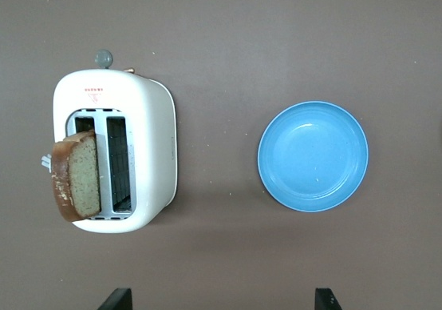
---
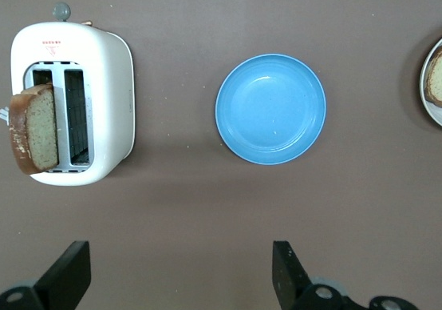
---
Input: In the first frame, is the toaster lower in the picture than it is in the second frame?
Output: Yes.
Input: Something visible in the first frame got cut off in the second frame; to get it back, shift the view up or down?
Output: Up.
